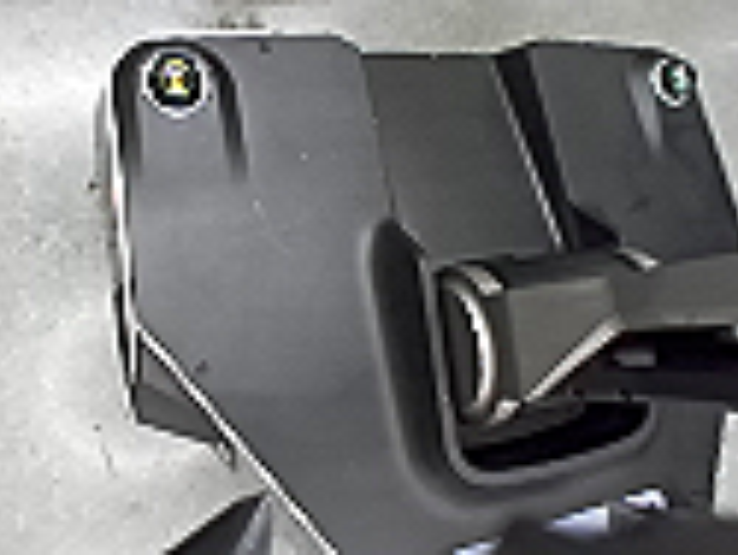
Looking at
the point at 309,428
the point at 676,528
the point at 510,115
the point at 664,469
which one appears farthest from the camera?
the point at 510,115

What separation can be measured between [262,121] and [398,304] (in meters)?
0.198

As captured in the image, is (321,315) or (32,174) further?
(32,174)

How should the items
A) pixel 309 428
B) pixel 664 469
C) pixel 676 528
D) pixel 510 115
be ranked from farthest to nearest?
pixel 510 115 → pixel 664 469 → pixel 309 428 → pixel 676 528

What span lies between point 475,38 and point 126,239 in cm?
72.9

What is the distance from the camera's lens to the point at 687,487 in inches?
20.91

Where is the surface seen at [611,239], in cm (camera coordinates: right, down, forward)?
(24.0, -3.8, 54.1)

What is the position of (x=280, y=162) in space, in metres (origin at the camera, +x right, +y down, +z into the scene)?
(-0.077, -0.099, 0.460)

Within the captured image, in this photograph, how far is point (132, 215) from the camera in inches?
16.25

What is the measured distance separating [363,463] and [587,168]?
0.379 metres

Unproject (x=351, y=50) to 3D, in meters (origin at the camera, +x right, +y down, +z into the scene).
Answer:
(-0.017, -0.217, 0.510)

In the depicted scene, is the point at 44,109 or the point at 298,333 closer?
the point at 298,333

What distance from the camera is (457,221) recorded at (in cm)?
53.9

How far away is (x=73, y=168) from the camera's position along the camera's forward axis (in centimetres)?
68.4

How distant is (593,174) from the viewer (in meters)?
0.566

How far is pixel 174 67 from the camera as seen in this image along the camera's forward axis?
1.408 ft

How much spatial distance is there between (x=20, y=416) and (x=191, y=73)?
483 millimetres

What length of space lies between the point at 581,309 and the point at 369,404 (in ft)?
0.574

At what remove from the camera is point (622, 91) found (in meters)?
0.606

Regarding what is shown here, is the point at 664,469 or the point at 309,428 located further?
the point at 664,469

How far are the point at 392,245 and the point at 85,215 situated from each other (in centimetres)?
45.3

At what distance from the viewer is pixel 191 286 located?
41.3cm

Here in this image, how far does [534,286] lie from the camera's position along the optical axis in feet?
1.259
